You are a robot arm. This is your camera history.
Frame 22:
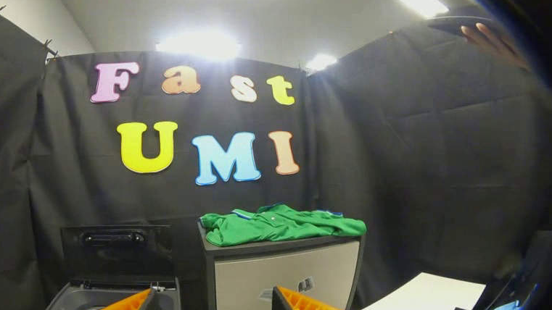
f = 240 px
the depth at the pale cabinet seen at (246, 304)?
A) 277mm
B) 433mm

B

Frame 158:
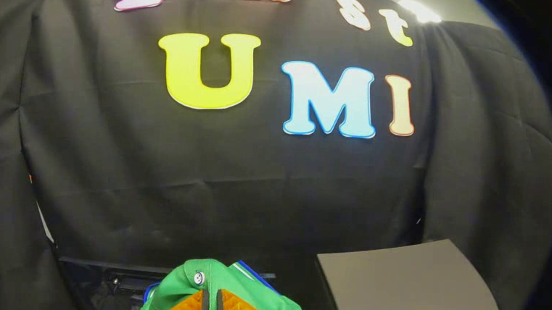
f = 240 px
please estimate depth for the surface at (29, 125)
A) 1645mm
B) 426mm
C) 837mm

B

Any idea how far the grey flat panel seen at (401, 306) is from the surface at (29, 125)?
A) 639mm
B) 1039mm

B

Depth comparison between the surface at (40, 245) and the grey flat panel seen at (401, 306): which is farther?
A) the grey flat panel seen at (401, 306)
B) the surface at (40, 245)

B

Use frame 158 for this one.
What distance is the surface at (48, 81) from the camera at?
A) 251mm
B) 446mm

B

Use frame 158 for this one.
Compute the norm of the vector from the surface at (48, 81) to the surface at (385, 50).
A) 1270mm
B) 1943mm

A

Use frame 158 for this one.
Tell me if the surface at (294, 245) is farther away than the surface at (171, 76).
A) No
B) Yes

B

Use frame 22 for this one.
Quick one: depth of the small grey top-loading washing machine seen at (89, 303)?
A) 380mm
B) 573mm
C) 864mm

A

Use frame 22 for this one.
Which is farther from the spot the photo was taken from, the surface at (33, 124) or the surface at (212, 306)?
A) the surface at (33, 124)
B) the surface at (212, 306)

A

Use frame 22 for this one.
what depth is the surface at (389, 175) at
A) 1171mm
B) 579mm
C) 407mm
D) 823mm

A

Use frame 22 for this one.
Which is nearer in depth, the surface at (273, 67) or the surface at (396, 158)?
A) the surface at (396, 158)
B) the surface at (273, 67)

A

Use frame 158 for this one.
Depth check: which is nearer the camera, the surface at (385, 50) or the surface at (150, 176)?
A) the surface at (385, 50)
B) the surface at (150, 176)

B

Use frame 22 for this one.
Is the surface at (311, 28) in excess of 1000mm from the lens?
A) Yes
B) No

A

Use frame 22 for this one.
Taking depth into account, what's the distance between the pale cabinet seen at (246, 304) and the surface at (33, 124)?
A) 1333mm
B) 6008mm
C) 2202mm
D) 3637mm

A

